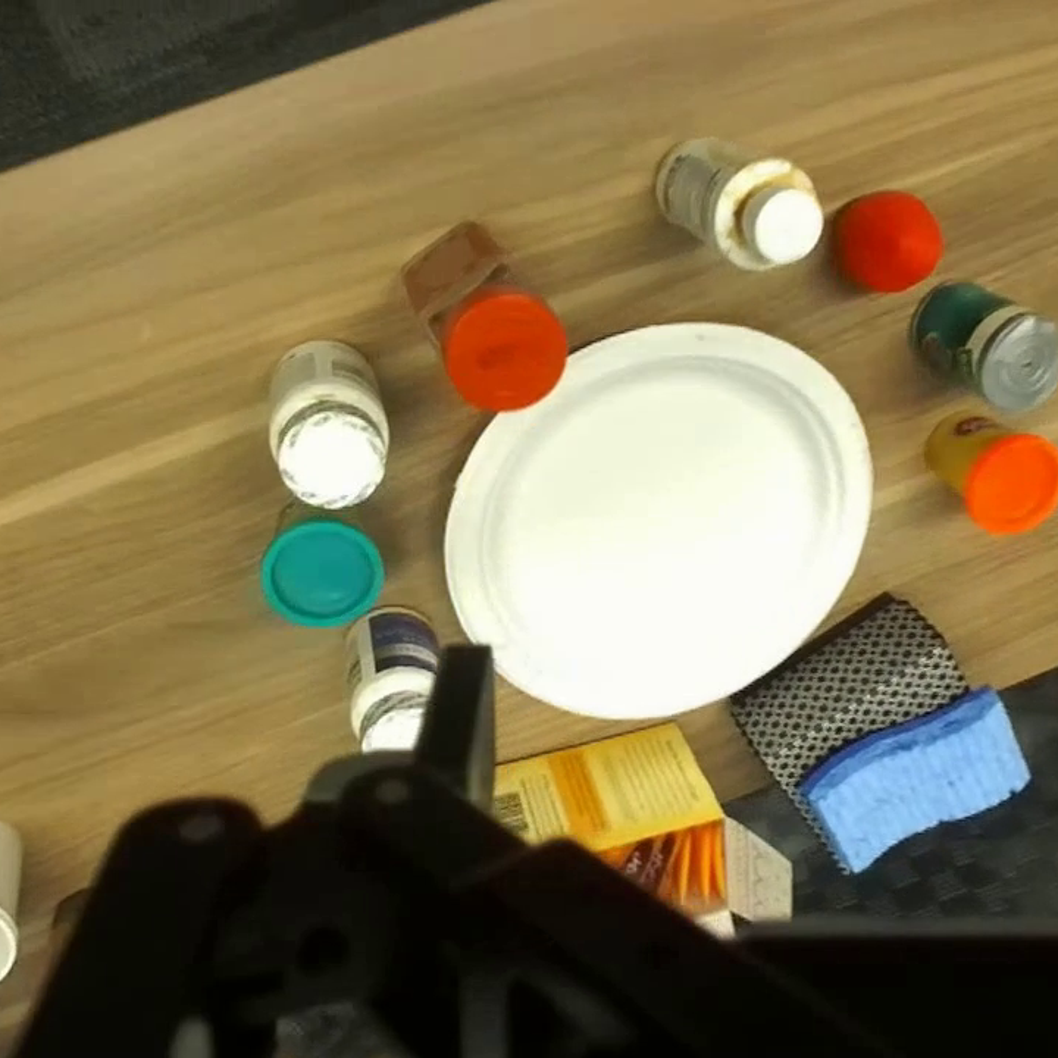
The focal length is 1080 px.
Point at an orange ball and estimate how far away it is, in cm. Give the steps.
Location: (889, 241)
Opposite edges: (887, 191), (887, 293)
Span in the image = 293 − 191 = 102 px
True span ≈ 4.3 cm
Depth = focal length × true span ÷ span in the image = 1080 × 4.3 ÷ 102 = 45.5 cm
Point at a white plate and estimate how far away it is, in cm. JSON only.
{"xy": [667, 529], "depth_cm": 55.0}
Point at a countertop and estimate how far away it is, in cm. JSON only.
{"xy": [3, 366], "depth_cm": 44.3}
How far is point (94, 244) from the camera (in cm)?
43.0
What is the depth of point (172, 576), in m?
0.501
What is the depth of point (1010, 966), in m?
0.092
